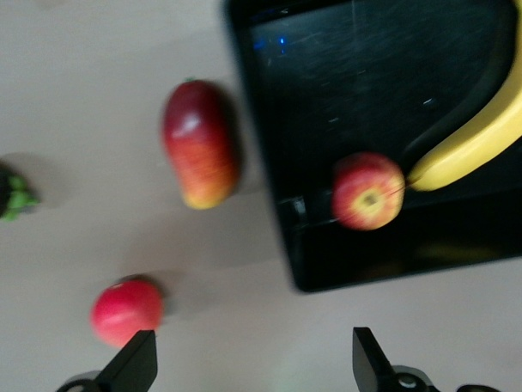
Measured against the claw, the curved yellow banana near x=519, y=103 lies right.
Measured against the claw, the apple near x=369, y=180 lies right.
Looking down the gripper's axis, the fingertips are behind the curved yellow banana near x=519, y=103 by 10.9cm.
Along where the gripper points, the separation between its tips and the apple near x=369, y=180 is 13.7cm.
